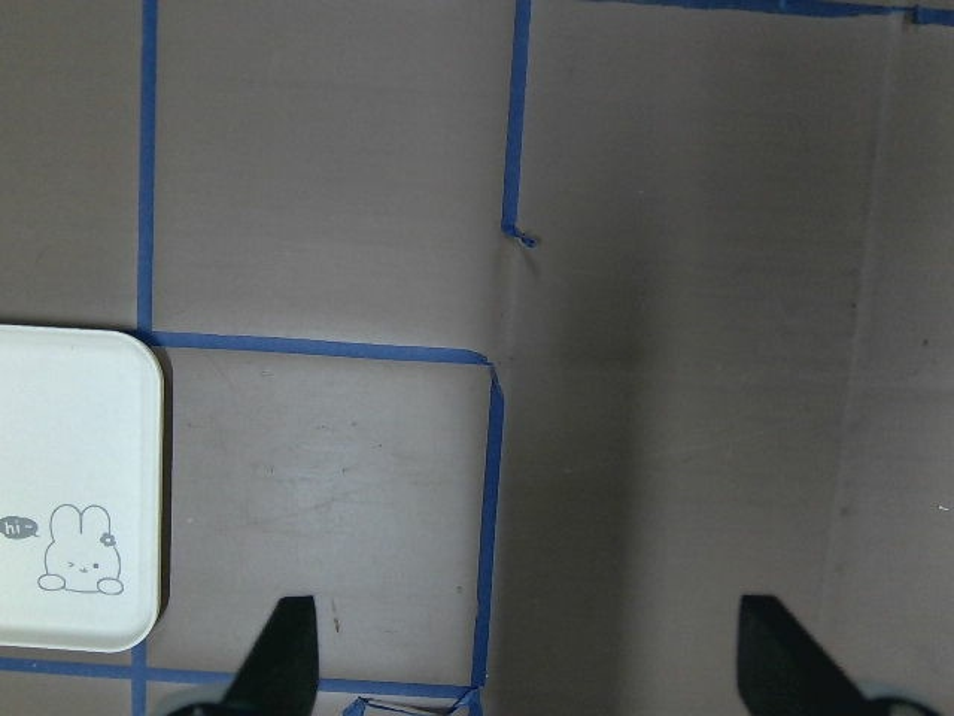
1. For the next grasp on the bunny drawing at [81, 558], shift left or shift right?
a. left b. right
a
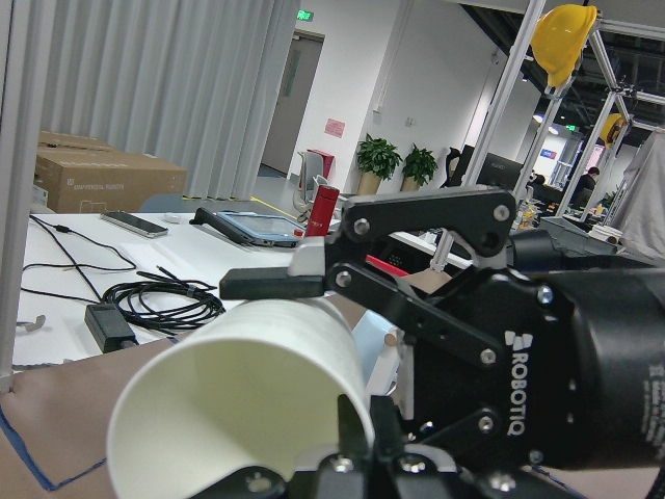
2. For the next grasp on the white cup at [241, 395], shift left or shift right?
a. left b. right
a
